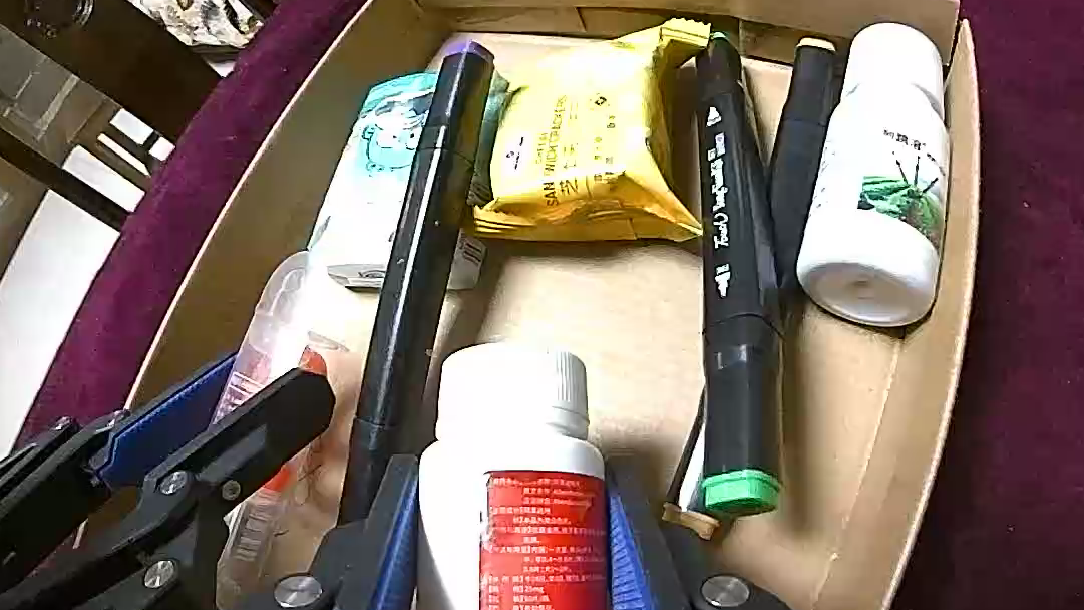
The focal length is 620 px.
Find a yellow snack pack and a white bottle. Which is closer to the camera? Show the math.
Yellow snack pack: pixel (585, 143), depth ≈ 14.9 cm
White bottle: pixel (512, 475), depth ≈ 9.5 cm
Depths: 9.5 < 14.9
Closer: white bottle
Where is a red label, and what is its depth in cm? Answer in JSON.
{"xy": [546, 520], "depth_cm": 9.3}
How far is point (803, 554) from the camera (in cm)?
12.1
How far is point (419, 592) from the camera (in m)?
0.10
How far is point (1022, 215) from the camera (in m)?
0.13
